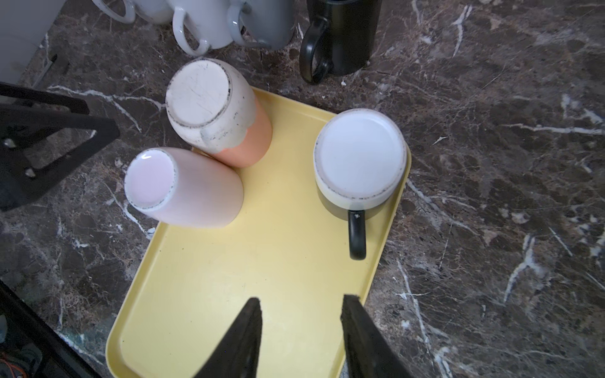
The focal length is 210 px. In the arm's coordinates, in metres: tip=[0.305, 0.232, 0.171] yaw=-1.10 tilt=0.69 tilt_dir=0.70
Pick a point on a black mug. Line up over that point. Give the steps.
Black mug: pixel (341, 32)
Where the gripper would land: (324, 261)
Gap right in the picture ≈ 0.028 m
Gap up in the picture ≈ 0.223 m
Picture right, in the arm's axes = (cos(yaw), sin(yaw)) = (cos(-1.10), sin(-1.10)) = (0.454, -0.891)
Picture up, in the arm's axes = (-sin(yaw), cos(yaw)) = (0.891, 0.454)
Move = gap right * picture right + gap up * picture up = 0.028 * (0.454, -0.891) + 0.223 * (0.891, 0.454) = (0.211, 0.076) m
New position = tip + move = (0.305, 0.232) + (0.211, 0.076) = (0.516, 0.308) m
Distance to move = sqrt(0.211^2 + 0.076^2) = 0.224 m
Lined up before moving (within 0.02 m)? 0.224 >= 0.02, so no
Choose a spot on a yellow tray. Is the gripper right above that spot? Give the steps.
Yellow tray: pixel (278, 256)
Where the gripper would land: (324, 261)
Gap right in the picture ≈ -0.056 m
Gap up in the picture ≈ 0.004 m
Picture right, in the arm's axes = (cos(yaw), sin(yaw)) = (cos(-1.10), sin(-1.10)) = (0.454, -0.891)
Picture up, in the arm's axes = (-sin(yaw), cos(yaw)) = (0.891, 0.454)
Move = gap right * picture right + gap up * picture up = -0.056 * (0.454, -0.891) + 0.004 * (0.891, 0.454) = (-0.022, 0.052) m
New position = tip + move = (0.305, 0.232) + (-0.022, 0.052) = (0.283, 0.284) m
Distance to move = sqrt((-0.022)^2 + 0.052^2) = 0.056 m
Lined up (within 0.02 m)? 0.056 >= 0.02, so no
